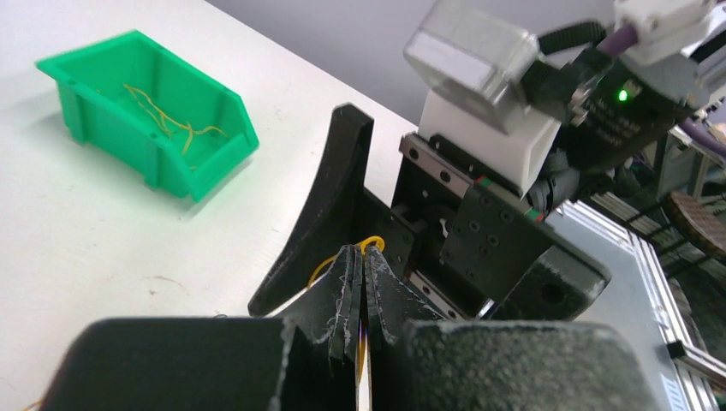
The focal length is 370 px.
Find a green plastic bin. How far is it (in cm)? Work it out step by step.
Position in the image: (147, 107)
Edge pixels: (114, 156), (178, 57)
Size in pixels = √((178 - 114)² + (156 - 57)²) = 118 px
Physical size ≈ 13.4 cm
Depth = focal length × physical size / size in pixels = 370 × 13.4 / 118 = 42.0 cm
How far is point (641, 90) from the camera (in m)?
0.17
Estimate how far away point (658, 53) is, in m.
0.16
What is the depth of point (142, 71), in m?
0.44
